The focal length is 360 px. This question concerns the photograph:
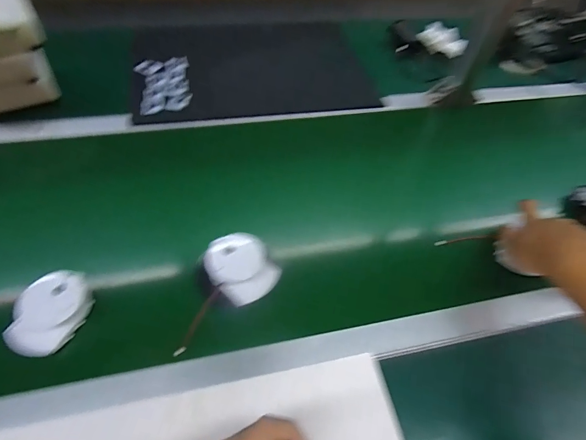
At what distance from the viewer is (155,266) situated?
1067 mm

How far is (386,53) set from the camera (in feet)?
2.66

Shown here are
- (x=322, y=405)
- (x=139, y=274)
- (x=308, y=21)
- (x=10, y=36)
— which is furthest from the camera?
(x=139, y=274)

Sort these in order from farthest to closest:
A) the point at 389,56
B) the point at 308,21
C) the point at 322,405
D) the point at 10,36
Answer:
the point at 308,21, the point at 389,56, the point at 10,36, the point at 322,405

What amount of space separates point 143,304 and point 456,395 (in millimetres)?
602

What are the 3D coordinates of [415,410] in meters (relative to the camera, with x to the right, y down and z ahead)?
(0.152, 0.236, 0.446)

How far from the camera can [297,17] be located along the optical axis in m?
0.90

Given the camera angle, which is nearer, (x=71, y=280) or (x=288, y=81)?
(x=71, y=280)

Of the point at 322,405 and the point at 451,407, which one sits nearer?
the point at 322,405

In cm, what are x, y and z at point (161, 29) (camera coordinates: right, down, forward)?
(-28.6, -41.1, 76.2)

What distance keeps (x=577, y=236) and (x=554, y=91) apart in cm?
51.0

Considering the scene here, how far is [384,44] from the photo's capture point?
0.82 metres

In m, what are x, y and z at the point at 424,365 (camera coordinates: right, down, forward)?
(0.168, 0.186, 0.460)

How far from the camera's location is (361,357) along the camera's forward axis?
0.41m

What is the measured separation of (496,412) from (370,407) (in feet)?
0.55

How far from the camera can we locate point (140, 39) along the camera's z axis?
75.4cm

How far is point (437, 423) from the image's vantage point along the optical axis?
17.15 inches

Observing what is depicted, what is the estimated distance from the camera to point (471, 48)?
0.67 metres

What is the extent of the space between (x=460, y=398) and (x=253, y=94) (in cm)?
81.0

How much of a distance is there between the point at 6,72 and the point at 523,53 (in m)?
1.07

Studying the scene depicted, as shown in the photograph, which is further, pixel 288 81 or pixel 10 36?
pixel 288 81

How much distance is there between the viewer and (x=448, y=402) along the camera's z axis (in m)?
0.44

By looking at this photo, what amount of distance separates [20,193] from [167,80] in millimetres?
399
